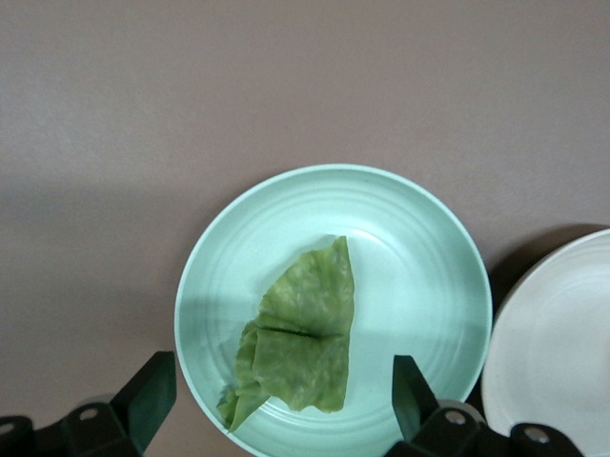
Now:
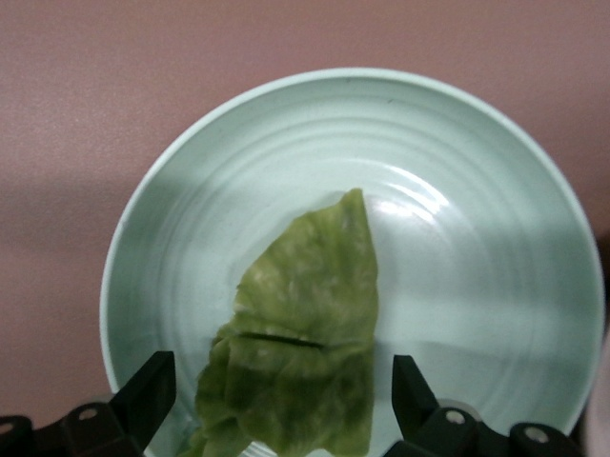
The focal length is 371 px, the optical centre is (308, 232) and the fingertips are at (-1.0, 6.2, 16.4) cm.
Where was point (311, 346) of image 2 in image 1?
[309, 336]
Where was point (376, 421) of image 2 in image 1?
[349, 386]
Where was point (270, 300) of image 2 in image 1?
[285, 305]
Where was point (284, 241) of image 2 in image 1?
[295, 267]
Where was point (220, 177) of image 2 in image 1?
[253, 223]
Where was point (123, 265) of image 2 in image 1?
[189, 281]
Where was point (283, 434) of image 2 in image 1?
[290, 392]
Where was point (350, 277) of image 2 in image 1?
[336, 292]
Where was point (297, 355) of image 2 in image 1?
[301, 342]
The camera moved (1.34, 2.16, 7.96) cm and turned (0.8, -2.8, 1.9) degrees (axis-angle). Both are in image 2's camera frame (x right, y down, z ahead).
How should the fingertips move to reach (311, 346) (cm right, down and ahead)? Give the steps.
In image 1: (309, 336)
Lens distortion: small
Corrected for the turn = (309, 336) rotated by (-0.8, 2.8, -1.9) degrees = (331, 341)
Disparity in x = 331 − 311 = 20 px
Pixels from centre = 331 − 308 = 23 px
Depth = (focal length × move right − pixels from centre × move ahead) ÷ disparity = (371 × 1.34 − 23 × 7.96) ÷ 20 = (497.14 − 183.08) ÷ 20 = 314.06 ÷ 20 = 15.7 cm
Right of the camera = (x − centre x) × depth ÷ focal length = (311 − 308) × 15.7 ÷ 371 = 0.1 cm
Down from the camera = (y − centre y) × depth ÷ focal length = (346 − 232) × 15.7 ÷ 371 = 4.8 cm
Offset = (right, down, depth) − fingertips = (0.1, 4.8, 15.7) − (-1.0, 6.2, 16.4) = (1.1, -1.4, -0.7) cm
Between the fingers? maybe
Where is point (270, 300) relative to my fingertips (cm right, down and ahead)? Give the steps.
In image 1: (285, 305)
Lens distortion: small
Corrected for the turn = (285, 305) rotated by (-0.8, 2.8, -1.9) degrees = (306, 311)
Disparity in x = 306 − 270 = 36 px
Pixels from centre = 306 − 308 = -2 px
Depth = (focal length × move right − pixels from centre × move ahead) ÷ disparity = (371 × 1.34 − (-2) × 7.96) ÷ 36 = (497.14 − (-15.92)) ÷ 36 = 513.06 ÷ 36 = 14.3 cm
Right of the camera = (x − centre x) × depth ÷ focal length = (270 − 308) × 14.3 ÷ 371 = -1.5 cm
Down from the camera = (y − centre y) × depth ÷ focal length = (300 − 232) × 14.3 ÷ 371 = 2.6 cm
Offset = (right, down, depth) − fingertips = (-1.5, 2.6, 14.3) − (-1.0, 6.2, 16.4) = (-0.5, -3.6, -2.1) cm
Between the fingers? no
